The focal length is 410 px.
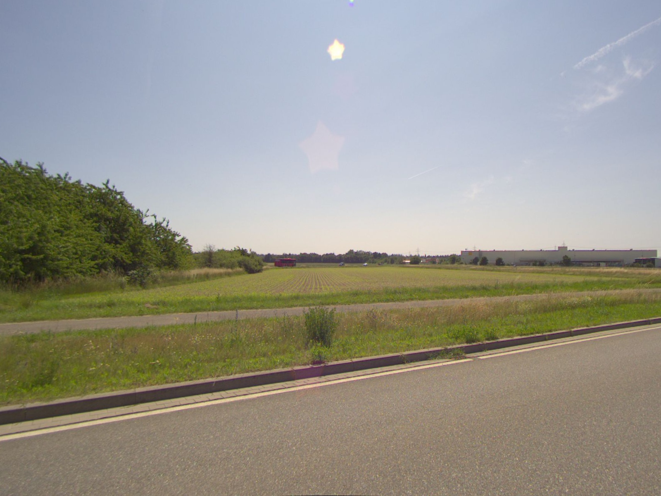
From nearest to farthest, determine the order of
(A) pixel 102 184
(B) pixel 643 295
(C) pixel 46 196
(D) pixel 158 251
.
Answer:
(B) pixel 643 295 → (C) pixel 46 196 → (A) pixel 102 184 → (D) pixel 158 251

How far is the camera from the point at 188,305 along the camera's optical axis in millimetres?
13791

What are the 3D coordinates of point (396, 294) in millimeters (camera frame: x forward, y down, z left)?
(17946, 1976, -2925)

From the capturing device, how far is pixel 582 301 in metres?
13.6

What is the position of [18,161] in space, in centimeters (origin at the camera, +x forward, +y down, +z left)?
(2778, -564, 2126)

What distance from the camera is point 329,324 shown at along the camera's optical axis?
760 cm

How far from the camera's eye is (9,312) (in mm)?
12096

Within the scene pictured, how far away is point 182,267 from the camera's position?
4436cm

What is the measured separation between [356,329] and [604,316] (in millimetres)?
7165

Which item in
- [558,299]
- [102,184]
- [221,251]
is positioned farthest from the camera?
[221,251]

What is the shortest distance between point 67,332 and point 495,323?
990cm

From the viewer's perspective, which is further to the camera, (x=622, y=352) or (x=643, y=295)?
(x=643, y=295)

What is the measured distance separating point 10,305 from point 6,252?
513cm

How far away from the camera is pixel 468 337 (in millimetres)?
7860

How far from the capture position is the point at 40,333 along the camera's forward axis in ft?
29.2

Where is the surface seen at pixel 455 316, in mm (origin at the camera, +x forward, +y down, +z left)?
(10469, 1694, -3237)

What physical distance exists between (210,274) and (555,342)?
44.7 metres

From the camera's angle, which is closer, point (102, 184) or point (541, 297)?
point (541, 297)

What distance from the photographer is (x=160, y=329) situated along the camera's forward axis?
9.70 metres

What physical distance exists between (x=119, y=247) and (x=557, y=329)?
2709 cm

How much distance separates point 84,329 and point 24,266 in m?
12.8

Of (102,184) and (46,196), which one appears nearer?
(46,196)

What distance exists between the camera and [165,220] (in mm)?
39868
